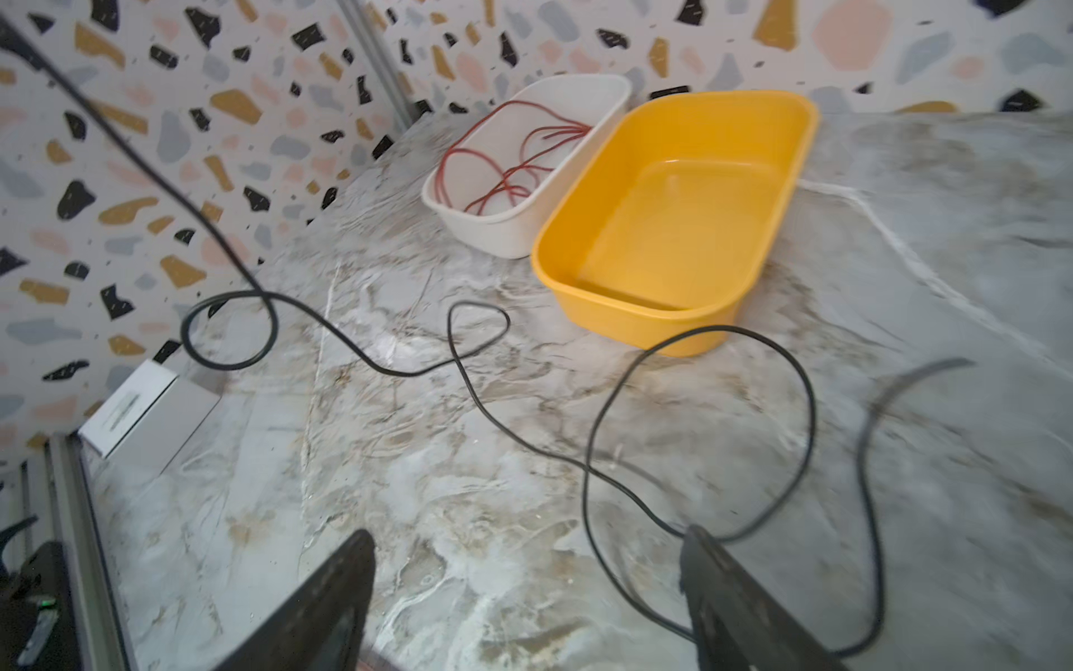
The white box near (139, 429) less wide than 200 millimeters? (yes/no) Yes
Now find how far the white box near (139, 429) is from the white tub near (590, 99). 598 millimeters
